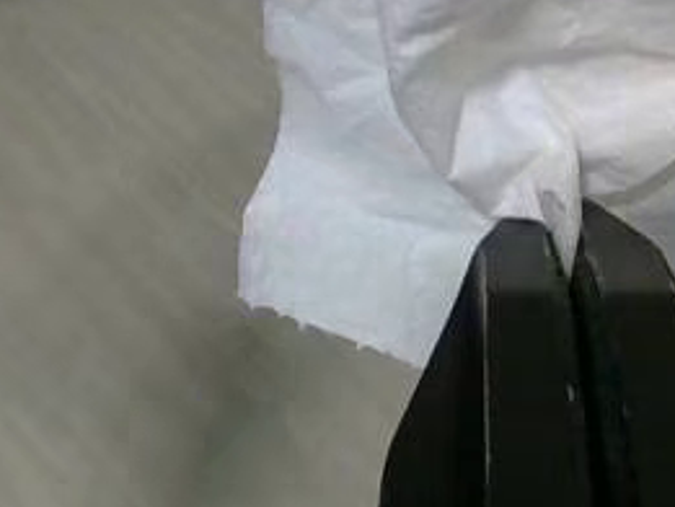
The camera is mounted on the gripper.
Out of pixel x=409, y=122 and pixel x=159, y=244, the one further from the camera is pixel x=159, y=244.
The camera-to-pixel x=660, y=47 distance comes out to 10.8 centimetres.
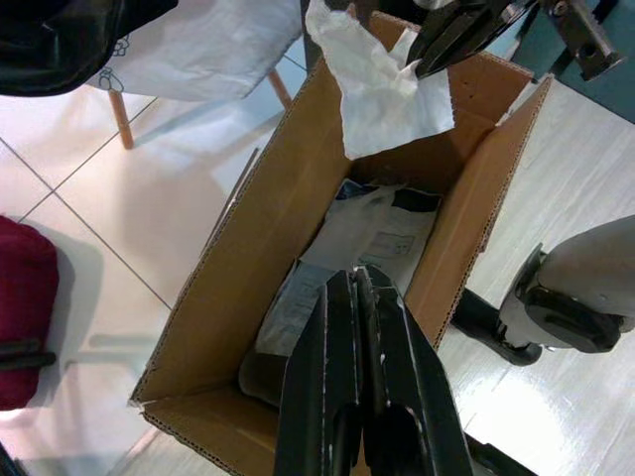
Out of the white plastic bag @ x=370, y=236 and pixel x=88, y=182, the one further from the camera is pixel x=88, y=182.
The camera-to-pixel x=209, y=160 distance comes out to 81.9 centimetres.
